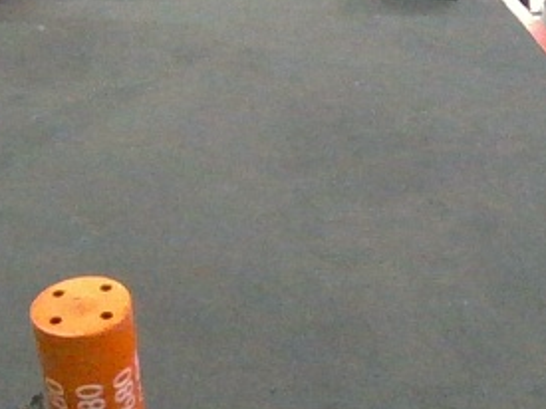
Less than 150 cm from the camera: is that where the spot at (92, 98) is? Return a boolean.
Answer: True
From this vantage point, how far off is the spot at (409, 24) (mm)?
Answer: Approximately 1107 mm
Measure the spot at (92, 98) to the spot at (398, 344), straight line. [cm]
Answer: Approximately 49.1 cm
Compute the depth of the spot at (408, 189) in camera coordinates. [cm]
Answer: Approximately 66.1 cm
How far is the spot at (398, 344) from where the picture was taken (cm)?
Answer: Approximately 47.1 cm
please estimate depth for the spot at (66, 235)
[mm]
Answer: Approximately 578 mm
